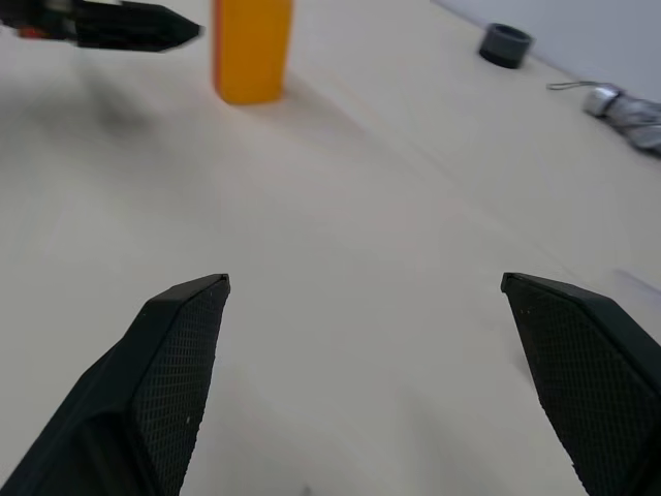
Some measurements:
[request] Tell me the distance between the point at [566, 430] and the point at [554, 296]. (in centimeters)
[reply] Looks like 2.5cm.
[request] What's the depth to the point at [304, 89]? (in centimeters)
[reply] The depth is 40.3cm.
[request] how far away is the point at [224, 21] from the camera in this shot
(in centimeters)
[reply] That's 30.3cm.
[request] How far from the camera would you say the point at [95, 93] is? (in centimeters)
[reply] The camera is 32.4cm from the point at [95, 93].
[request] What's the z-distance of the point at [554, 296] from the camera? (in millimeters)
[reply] 81mm from the camera.
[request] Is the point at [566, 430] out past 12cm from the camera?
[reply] Nope.
